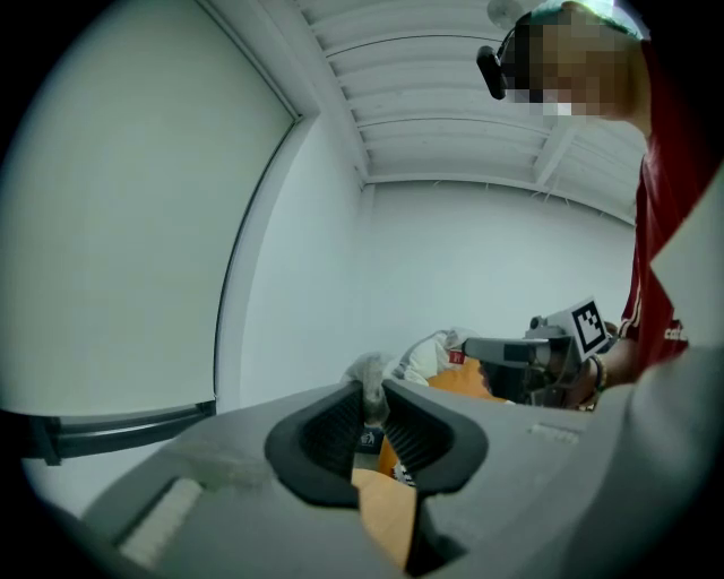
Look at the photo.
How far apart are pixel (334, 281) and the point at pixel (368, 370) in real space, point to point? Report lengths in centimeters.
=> approx. 138cm
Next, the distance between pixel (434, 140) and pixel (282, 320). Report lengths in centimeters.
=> approx. 212cm
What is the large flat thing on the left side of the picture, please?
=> It looks like a pale window blind.
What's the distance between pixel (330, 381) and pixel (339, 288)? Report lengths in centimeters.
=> approx. 87cm
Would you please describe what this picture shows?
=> A fisheye view from a gripper shows its black jaws holding some pale fabric, with a person on the right using another gripper device in a white-walled room.
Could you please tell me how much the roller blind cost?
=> Sorry, the photo can't show that.
